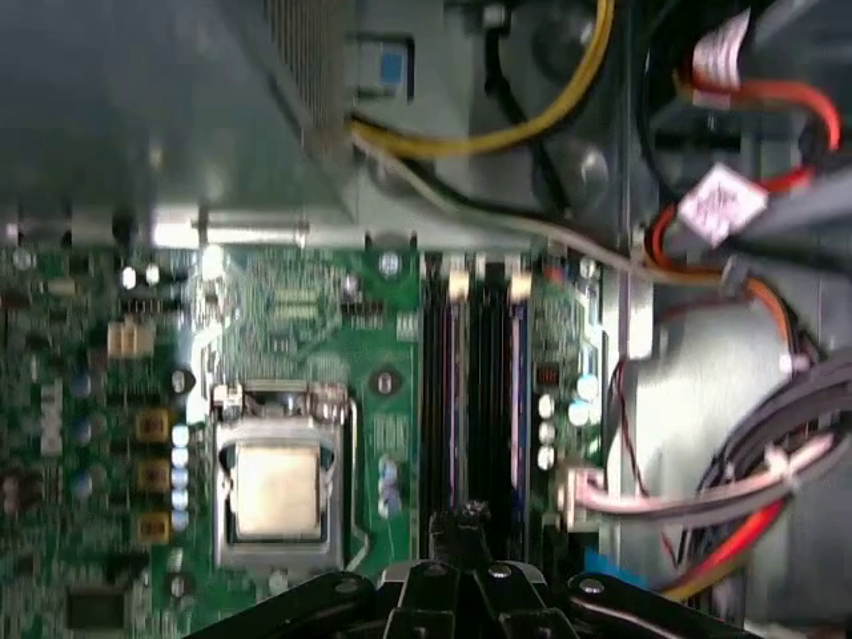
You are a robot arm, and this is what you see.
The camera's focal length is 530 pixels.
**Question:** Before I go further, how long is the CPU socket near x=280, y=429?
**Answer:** It measures roughly 2.6 in.

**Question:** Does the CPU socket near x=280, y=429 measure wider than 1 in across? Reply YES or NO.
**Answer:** YES

